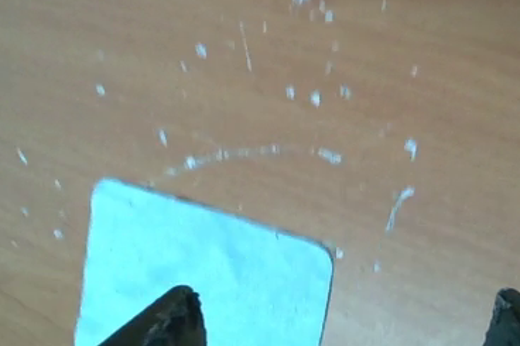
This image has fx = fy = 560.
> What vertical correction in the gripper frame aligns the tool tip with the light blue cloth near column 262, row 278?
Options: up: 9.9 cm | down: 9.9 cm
down: 9.9 cm
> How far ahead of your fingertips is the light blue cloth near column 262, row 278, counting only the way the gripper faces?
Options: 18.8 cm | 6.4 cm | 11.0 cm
11.0 cm
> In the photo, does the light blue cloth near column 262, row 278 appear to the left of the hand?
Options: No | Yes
Yes
